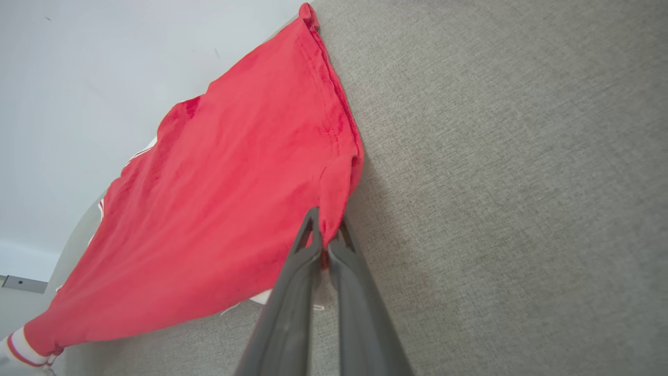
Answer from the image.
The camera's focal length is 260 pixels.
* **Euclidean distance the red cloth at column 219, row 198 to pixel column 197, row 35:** 487mm.
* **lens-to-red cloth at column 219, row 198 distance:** 216mm.
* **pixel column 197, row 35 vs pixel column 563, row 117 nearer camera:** Pixel column 563, row 117.
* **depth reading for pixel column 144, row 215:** 284mm.
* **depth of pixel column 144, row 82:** 559mm.
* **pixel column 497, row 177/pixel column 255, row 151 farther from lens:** Pixel column 255, row 151.
